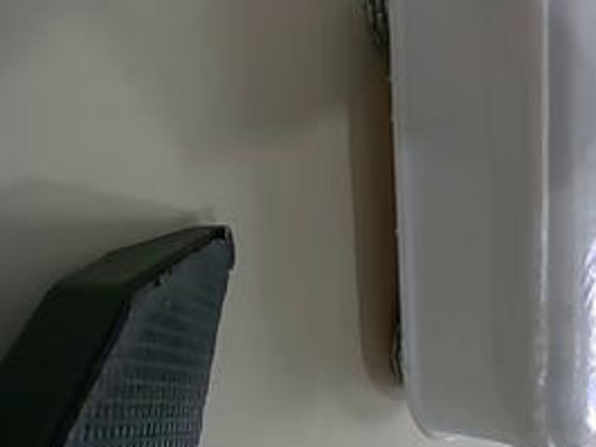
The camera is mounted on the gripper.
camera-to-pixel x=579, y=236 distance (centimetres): 10.8
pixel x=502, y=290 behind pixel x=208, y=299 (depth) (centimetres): 2.4
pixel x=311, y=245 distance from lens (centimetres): 12.5
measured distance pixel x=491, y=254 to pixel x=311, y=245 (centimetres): 2.7
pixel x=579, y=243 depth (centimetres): 10.8
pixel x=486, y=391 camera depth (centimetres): 11.7
